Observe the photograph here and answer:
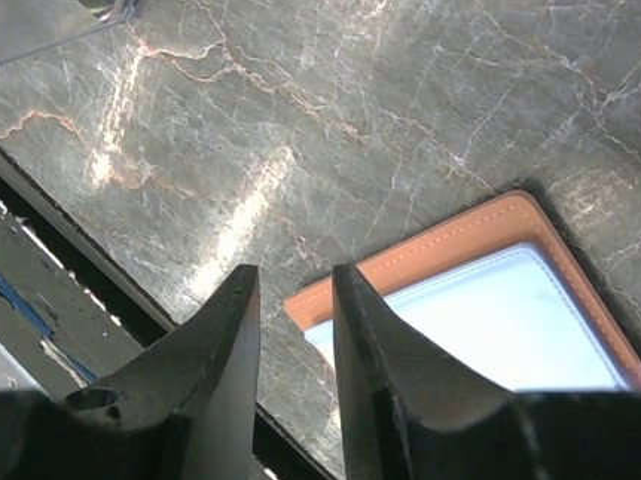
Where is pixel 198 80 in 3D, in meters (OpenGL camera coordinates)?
(-0.042, 0.055, -0.219)

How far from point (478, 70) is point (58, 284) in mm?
253

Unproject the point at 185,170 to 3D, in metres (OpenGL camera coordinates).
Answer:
(-0.052, 0.027, -0.244)

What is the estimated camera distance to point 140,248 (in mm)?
283

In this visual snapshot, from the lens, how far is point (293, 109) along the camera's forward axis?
0.666 feet

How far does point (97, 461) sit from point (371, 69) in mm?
156

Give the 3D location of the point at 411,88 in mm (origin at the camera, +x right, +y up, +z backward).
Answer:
(25, 43, -179)

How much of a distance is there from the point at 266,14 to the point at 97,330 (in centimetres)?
21.0

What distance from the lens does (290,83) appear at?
199 millimetres

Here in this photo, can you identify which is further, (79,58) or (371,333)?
(79,58)

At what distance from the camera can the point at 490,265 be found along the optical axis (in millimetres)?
183

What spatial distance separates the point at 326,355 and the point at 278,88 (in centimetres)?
9.9

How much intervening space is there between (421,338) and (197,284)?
186mm

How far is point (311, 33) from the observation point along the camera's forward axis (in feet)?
0.612

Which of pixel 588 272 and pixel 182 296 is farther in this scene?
pixel 182 296

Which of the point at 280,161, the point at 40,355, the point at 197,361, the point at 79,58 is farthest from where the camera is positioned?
the point at 40,355

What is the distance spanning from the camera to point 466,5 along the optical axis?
0.525 feet

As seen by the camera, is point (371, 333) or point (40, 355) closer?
point (371, 333)

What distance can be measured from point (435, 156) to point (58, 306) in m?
0.243

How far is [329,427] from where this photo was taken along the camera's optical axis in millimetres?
271

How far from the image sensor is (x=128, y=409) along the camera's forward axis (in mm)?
70

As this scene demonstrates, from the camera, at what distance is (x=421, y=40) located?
0.171 m

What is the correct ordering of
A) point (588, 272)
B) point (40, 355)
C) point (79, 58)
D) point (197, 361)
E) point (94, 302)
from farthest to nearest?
point (40, 355), point (94, 302), point (79, 58), point (588, 272), point (197, 361)
